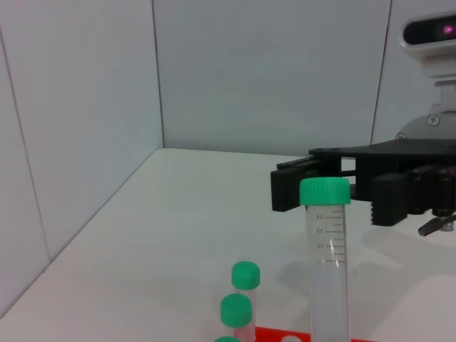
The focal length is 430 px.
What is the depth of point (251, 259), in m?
0.512
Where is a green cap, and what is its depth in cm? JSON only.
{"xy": [236, 315], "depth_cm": 27.6}
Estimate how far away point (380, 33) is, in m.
0.663
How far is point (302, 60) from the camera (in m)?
0.704
